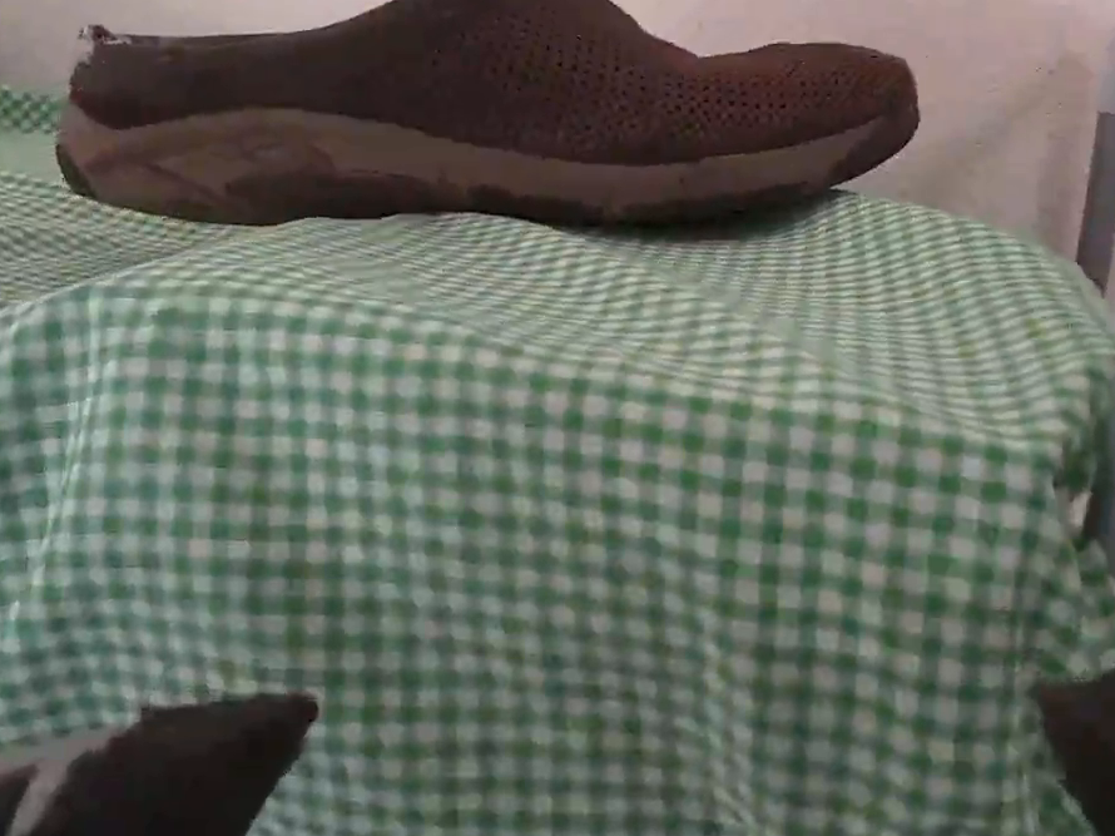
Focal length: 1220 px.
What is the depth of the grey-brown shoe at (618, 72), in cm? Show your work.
Real size ≈ 24.5 cm
Edges: (77, 71), (911, 74)
Apparent size = √((911 − 77)² + (74 − 71)²) = 834 px
Distance = focal length × real size / apparent size = 1220 × 24.5 / 834 = 35.8 cm
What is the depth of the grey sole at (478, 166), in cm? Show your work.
Real size ≈ 23.6 cm
Edges: (60, 166), (872, 166)
Apparent size = 872 − 60 = 812 px
Distance = focal length × real size / apparent size = 1220 × 23.6 / 812 = 35.5 cm
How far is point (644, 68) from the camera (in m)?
0.352
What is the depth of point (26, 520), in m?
0.226
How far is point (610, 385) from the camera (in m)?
0.201
